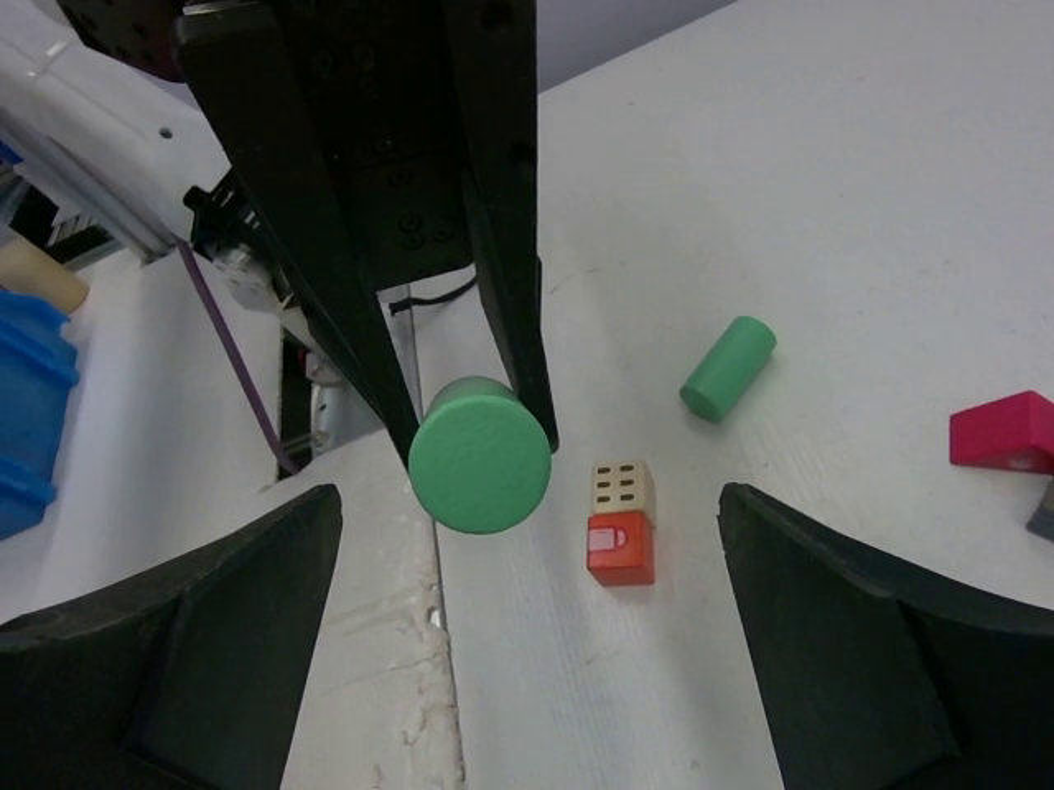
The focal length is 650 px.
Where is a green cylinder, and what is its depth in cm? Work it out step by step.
Location: (736, 357)
Edges: (695, 413), (763, 323)
Size in the image = √((763 - 695)² + (413 - 323)²) = 113 px
True size ≈ 6.5 cm
Distance = focal length × true size / size in the image = 650 × 6.5 / 113 = 37.4 cm
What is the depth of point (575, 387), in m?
0.428
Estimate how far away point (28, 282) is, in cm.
64.8
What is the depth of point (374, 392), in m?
0.173
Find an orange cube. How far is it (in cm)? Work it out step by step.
Location: (620, 550)
Edges: (618, 513), (621, 585)
Size in the image = √((621 - 618)² + (585 - 513)²) = 72 px
True size ≈ 3.8 cm
Distance = focal length × true size / size in the image = 650 × 3.8 / 72 = 34.3 cm
